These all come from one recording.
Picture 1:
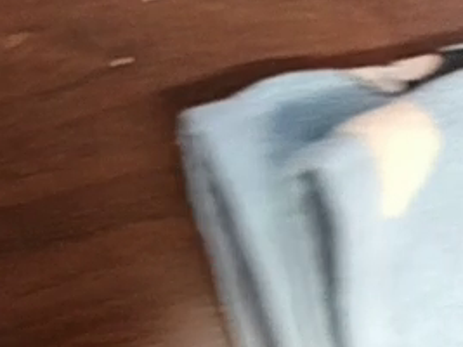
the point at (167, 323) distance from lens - 150 mm.
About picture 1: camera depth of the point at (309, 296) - 140 mm.
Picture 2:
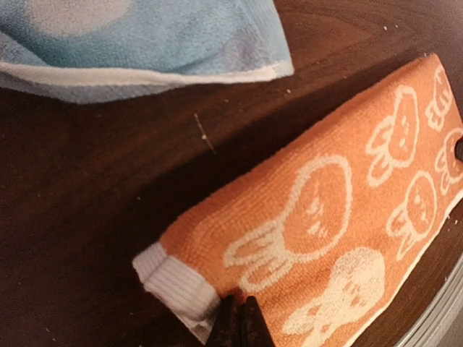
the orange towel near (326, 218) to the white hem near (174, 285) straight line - 69 mm.
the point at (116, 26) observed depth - 73 mm.
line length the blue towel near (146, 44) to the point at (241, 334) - 110 mm.
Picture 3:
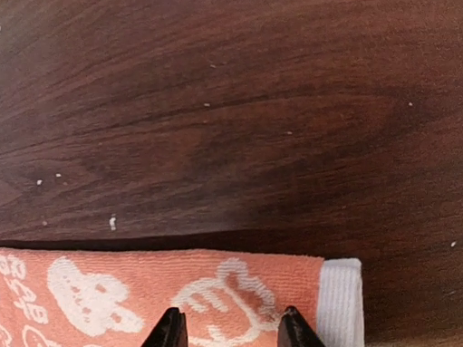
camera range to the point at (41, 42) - 164 mm.
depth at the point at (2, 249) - 176 mm.
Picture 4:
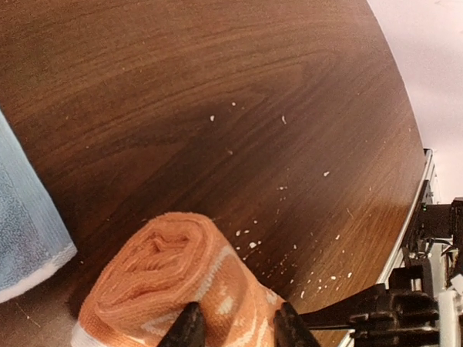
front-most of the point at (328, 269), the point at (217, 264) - The point at (217, 264).
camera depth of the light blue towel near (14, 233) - 94 mm.
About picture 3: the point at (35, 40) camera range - 167 mm.
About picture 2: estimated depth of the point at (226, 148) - 98 mm.
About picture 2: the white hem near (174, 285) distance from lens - 73 mm.
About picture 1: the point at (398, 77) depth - 159 mm.
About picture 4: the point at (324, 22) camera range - 266 mm.
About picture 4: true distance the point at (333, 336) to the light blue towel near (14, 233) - 293 mm.
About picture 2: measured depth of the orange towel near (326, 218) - 102 mm.
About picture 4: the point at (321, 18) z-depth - 264 mm.
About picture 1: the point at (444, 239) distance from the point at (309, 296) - 42 mm.
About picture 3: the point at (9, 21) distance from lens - 182 mm.
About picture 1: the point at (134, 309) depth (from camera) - 147 mm.
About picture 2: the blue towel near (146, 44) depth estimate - 79 mm.
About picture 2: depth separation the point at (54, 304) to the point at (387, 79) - 48 mm.
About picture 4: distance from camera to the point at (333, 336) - 227 mm.
